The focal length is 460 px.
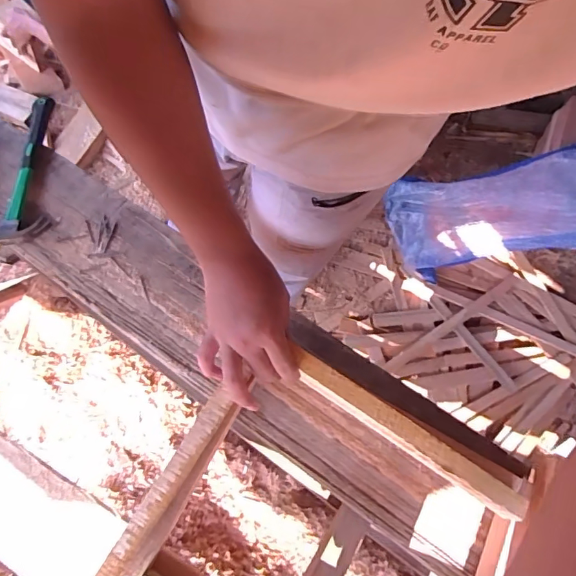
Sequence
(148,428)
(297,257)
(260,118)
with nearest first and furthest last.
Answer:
1. (260,118)
2. (297,257)
3. (148,428)

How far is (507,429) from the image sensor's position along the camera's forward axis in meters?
1.198

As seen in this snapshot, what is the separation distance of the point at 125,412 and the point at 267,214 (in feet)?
1.997

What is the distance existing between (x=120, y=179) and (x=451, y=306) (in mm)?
1050

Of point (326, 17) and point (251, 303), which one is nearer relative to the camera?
point (326, 17)

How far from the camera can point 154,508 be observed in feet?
1.448

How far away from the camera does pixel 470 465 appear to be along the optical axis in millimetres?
481

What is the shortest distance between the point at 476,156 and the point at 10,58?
5.050 ft

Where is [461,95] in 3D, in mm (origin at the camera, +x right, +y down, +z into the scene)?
(93, -104, 249)

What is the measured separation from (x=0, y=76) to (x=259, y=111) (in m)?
1.426

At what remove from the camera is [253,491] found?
35.37 inches

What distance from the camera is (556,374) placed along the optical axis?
124.9 centimetres

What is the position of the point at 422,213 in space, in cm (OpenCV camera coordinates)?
(38.0, -21.7, 132.8)

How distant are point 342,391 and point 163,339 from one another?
0.234 meters

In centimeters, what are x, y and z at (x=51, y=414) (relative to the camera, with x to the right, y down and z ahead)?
(-52.5, 27.9, 98.4)

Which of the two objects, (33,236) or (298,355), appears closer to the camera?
(298,355)

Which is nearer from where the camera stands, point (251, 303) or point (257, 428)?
point (251, 303)

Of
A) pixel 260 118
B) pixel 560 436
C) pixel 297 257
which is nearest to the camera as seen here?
pixel 260 118

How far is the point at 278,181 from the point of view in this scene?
0.572 m

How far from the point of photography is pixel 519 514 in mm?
469

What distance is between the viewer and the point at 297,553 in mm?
862

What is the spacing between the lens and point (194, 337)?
0.578 metres

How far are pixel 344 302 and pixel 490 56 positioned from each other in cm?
109.0
